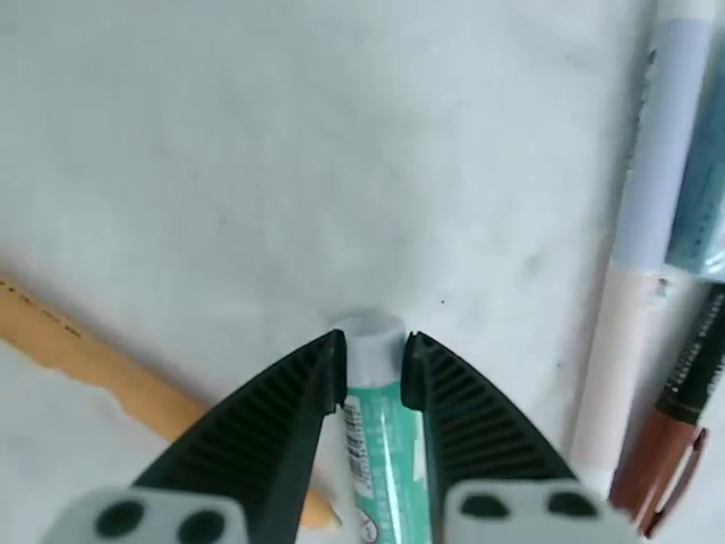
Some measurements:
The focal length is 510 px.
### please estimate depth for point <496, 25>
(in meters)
0.117 m.

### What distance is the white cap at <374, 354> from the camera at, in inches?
4.9 in.

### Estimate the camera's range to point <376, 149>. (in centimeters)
12.4 cm.

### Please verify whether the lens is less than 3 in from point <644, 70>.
No.

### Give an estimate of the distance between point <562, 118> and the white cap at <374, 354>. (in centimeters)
7.5 cm.

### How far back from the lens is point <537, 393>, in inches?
5.9 in.

